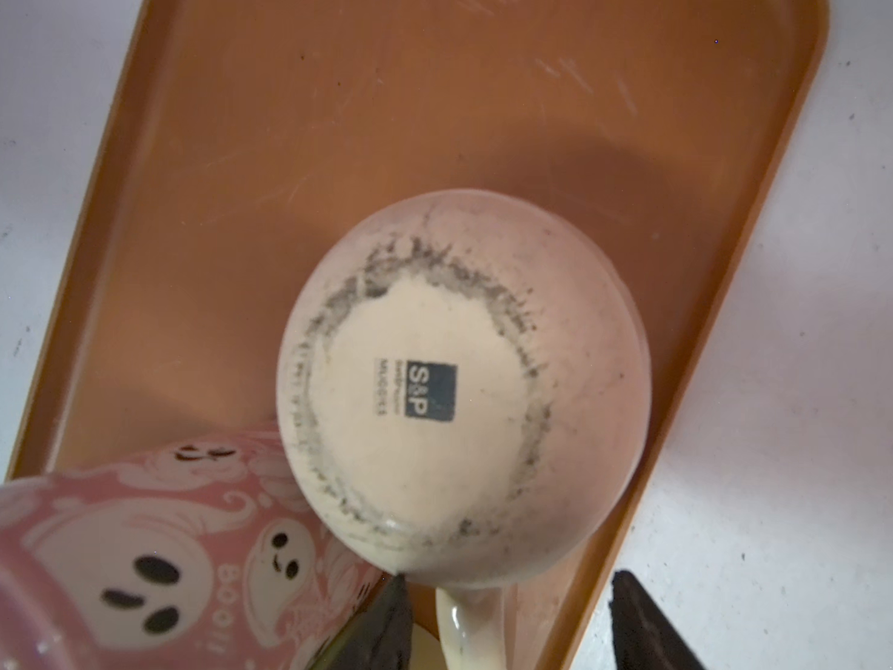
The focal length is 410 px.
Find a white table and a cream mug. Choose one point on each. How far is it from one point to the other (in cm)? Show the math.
White table: at (890, 315), depth: about 14.8 cm
Cream mug: at (461, 384), depth: about 8.0 cm
Offset across the image: about 15.1 cm
Depth offset = 14.8 - 8.0 = 6.8 cm
Distance = sqrt(offset across the image^2 + depth offset^2) = sqrt(15.1^2 + 6.8^2) = 16.6 cm
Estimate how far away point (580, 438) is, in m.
0.08
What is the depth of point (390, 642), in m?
0.08
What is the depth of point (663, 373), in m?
0.16
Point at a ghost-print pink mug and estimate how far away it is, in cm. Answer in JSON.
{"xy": [134, 567], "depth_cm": 8.2}
